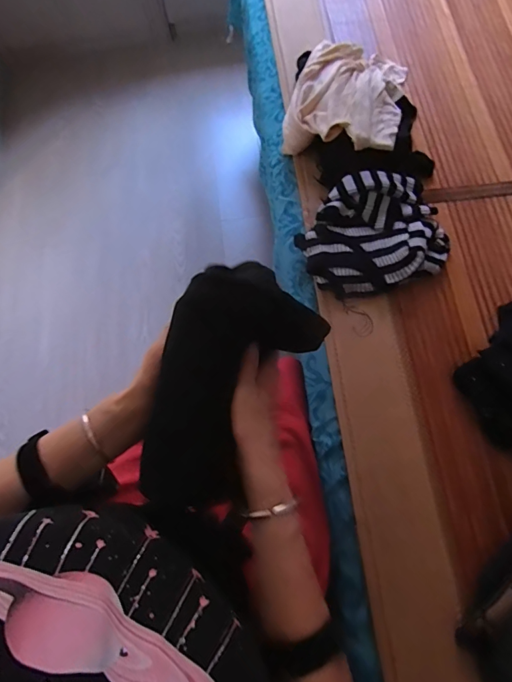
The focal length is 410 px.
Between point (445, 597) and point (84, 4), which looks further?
point (84, 4)

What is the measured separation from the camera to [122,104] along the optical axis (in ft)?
4.95

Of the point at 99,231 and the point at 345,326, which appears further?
the point at 99,231

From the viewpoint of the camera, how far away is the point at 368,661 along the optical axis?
0.52 metres

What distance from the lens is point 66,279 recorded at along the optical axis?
1.44 metres

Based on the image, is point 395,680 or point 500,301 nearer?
point 395,680

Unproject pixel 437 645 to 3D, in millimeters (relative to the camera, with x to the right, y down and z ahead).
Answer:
(227, 383, 512)

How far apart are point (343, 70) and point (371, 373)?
0.54 meters

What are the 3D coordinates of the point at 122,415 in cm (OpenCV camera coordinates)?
(-13.0, 7.3, 39.6)

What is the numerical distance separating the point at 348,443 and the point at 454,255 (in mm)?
373

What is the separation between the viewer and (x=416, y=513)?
1.821 ft

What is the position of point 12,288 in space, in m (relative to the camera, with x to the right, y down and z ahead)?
(-0.836, -0.182, 1.399)

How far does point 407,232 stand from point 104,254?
1144 millimetres

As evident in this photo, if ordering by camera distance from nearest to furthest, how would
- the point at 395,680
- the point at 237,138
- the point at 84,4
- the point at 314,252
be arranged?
the point at 395,680 < the point at 314,252 < the point at 237,138 < the point at 84,4

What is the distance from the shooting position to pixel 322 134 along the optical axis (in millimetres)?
687

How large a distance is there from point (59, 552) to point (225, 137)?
4.730 ft

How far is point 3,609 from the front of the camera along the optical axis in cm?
21.3

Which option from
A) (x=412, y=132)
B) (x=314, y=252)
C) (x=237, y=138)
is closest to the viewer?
(x=314, y=252)

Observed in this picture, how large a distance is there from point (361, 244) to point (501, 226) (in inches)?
10.45

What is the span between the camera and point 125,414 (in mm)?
396

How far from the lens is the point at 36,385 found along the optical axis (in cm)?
131.9

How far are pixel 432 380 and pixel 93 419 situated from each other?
1.589 feet

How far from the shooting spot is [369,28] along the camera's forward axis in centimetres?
88.4
